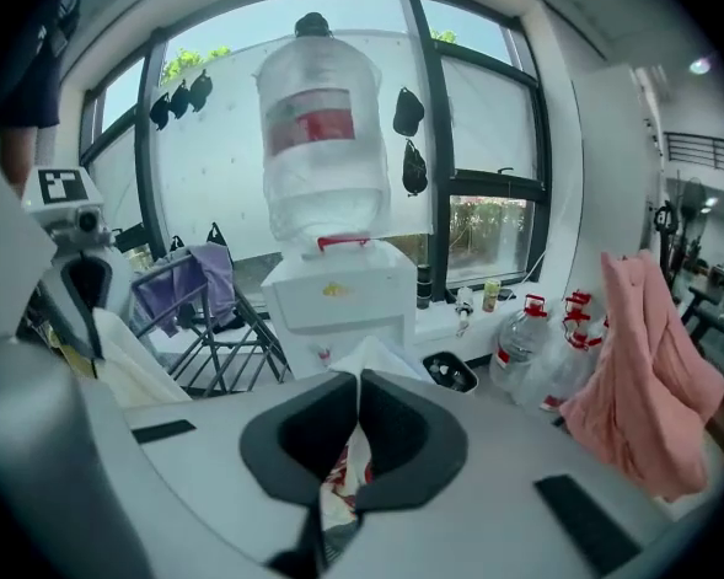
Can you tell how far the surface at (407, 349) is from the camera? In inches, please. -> 16.1
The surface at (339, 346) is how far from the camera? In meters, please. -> 0.412
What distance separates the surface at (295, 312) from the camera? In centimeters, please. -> 33.2
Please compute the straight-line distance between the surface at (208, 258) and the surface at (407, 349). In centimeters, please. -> 64.4
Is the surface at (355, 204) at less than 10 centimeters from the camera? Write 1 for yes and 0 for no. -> 0
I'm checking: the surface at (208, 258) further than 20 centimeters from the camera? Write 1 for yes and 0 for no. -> 1
